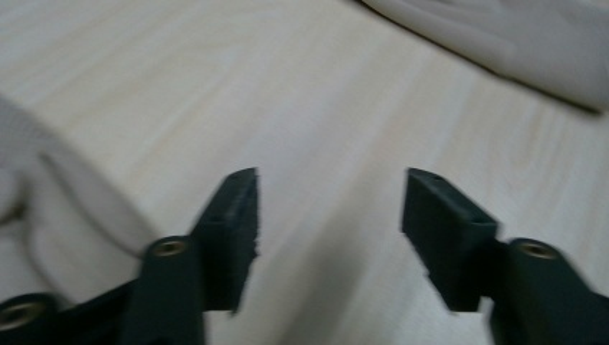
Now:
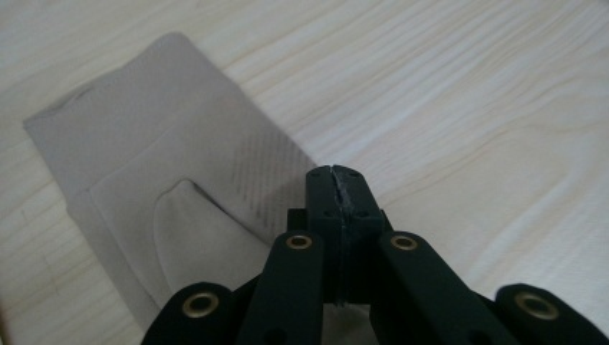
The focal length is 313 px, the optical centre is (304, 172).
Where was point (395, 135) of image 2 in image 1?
[90, 74]
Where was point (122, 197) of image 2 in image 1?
out of view
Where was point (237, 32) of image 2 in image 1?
out of view
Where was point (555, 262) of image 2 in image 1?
[207, 129]
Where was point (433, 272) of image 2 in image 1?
on the gripper
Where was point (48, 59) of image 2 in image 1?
out of view
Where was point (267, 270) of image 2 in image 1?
on the gripper
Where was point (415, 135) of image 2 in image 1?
[107, 71]
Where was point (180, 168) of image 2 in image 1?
out of view
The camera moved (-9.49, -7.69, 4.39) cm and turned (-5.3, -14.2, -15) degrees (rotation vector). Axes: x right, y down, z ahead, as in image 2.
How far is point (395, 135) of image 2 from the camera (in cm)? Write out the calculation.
In image 1: (90, 74)
Lens distortion: small
With the camera's turn undone = (90, 74) rotated by (5.3, 14.2, 15) degrees = (215, 16)
Disparity in x = 215 - 395 = -180 px
Pixels from centre = 215 - 304 = -89 px
Depth = (focal length × move right - pixels from centre × move ahead) / disparity = (313 × (-9.49) - (-89) × 4.39) / (-180) = (-2970.37 - (-390.71)) / (-180) = -2579.66 / (-180) = 14.3 cm
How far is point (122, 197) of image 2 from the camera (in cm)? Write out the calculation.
In image 1: out of view, so can't triangulate
Depth by eye ≈ 13.0 cm
